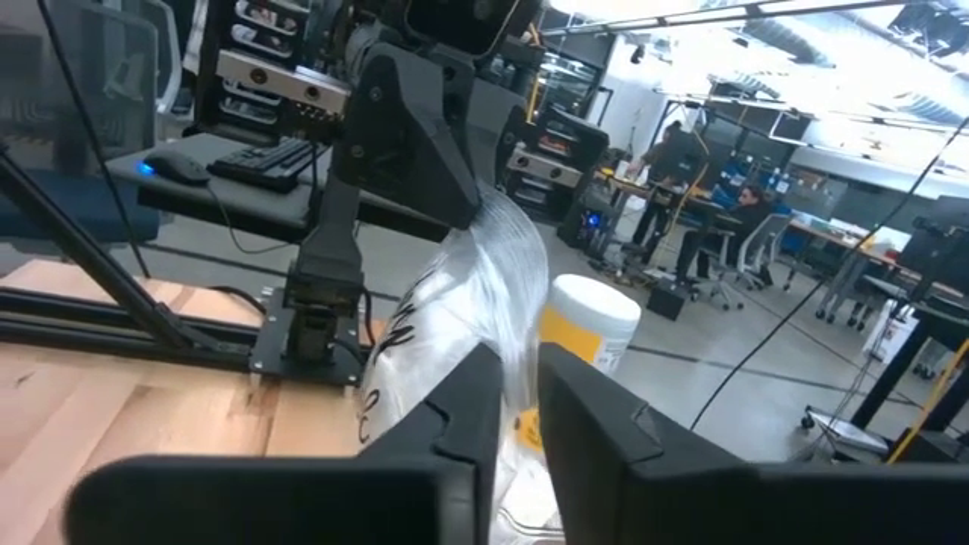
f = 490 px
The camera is 38.7 cm above the table.
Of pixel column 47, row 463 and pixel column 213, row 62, pixel column 47, row 463 is lower.
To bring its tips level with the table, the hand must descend 33.5 cm.
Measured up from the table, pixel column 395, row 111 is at 36.4 cm.
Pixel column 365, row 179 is 33.4 cm above the table.
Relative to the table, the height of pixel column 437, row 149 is 35.9 cm.
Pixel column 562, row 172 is 35.7 cm above the table.
